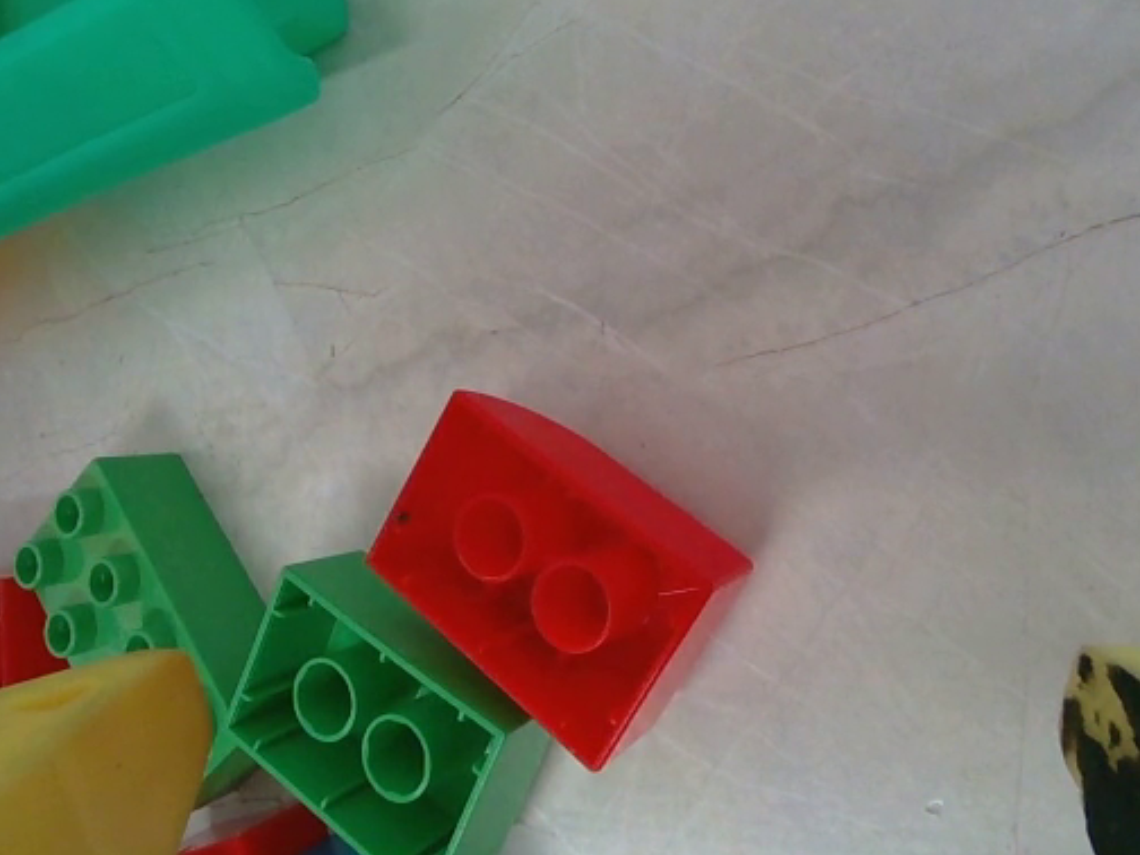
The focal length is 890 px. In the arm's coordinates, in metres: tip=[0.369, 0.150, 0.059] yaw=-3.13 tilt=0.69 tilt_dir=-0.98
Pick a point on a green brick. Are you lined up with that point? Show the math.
Green brick: at (360, 706)
Spot straight below the gripper: (755, 619)
Gap right in the image ≈ -0.057 m
Gap up in the image ≈ -0.013 m
Image right, in the arm's axes = (cos(yaw), sin(yaw)) = (cos(-3.13), sin(-3.13)) = (-1.000, -0.012)
Image up, in the arm's axes = (-sin(yaw), cos(yaw)) = (0.012, -1.000)
Move = gap right · image right + gap up · image up = -0.057 · (-1.000, -0.012) + (-0.013) · (0.012, -1.000) = (0.057, 0.014) m
Target = tip + move = (0.369, 0.150) + (0.057, 0.014) = (0.426, 0.164) m
Length of the move = √(0.057² + 0.014²) = 0.059 m
Lined up (within 0.02 m)? 0.059 ≥ 0.02, so no
